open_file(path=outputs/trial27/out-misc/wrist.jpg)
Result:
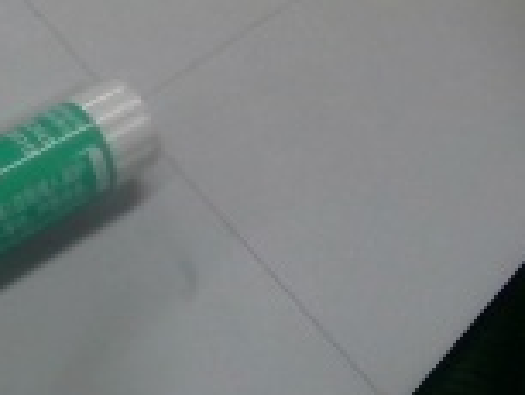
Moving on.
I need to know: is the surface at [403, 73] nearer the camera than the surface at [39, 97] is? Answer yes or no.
No.
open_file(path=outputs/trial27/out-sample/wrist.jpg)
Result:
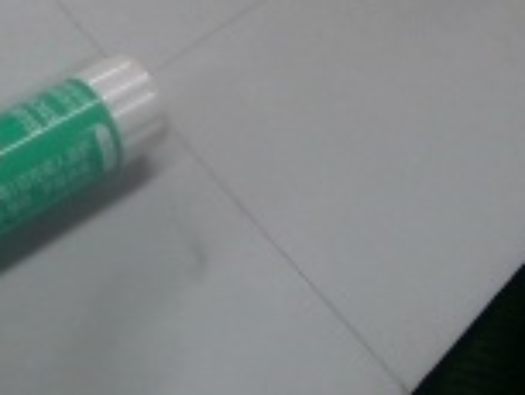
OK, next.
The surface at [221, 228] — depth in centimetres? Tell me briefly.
Approximately 19.3 cm.
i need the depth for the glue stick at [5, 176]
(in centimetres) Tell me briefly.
15.4 cm or so.
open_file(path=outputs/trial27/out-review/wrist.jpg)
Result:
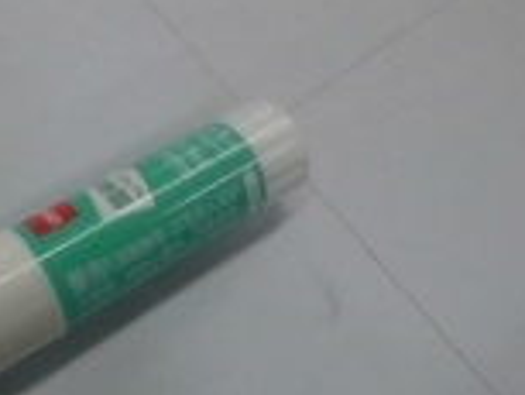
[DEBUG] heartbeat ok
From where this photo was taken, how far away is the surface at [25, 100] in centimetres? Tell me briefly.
Its depth is about 18.7 cm.
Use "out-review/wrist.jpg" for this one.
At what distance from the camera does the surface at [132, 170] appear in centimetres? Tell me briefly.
16.5 cm from the camera.
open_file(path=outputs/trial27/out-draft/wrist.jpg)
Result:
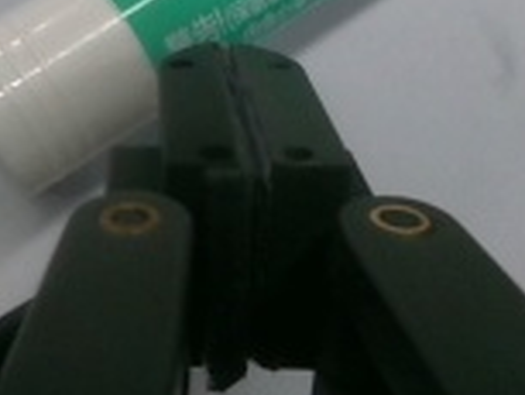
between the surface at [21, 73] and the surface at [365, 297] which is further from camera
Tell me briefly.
The surface at [21, 73] is more distant.
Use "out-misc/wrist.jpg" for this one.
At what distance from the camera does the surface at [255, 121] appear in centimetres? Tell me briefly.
The camera is 22.0 cm from the surface at [255, 121].
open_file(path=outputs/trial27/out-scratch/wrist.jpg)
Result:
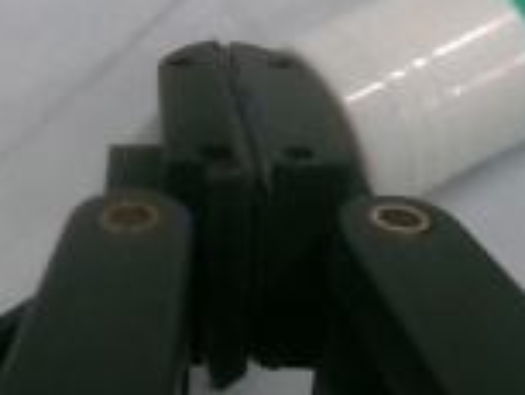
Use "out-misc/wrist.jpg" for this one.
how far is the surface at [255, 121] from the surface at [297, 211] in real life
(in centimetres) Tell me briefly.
Just about 3.0 cm.
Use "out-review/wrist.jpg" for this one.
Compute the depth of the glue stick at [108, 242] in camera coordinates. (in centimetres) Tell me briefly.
Its depth is about 15.4 cm.
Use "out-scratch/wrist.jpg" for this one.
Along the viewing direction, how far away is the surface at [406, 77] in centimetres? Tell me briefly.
It's about 9.9 cm away.
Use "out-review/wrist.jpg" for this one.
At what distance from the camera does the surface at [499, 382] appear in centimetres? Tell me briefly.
The depth is 19.8 cm.
